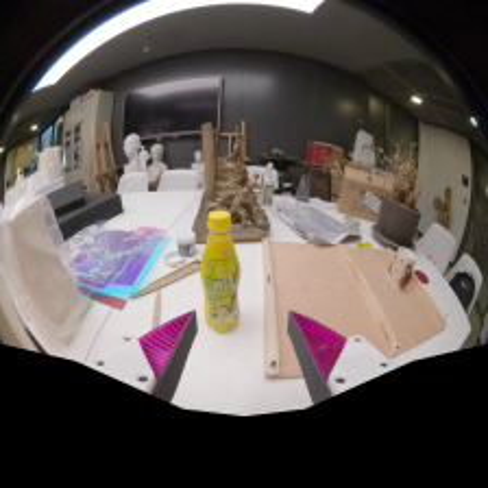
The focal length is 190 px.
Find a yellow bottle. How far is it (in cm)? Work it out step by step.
Position in the image: (218, 275)
Edges: (201, 271), (238, 271)
Apparent size = 238 - 201 = 37 px
True size ≈ 5.3 cm
Depth = focal length * true size / apparent size = 190 * 5.3 / 37 = 27.2 cm
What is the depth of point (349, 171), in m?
0.917
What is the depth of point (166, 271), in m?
0.481
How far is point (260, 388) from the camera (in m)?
0.233
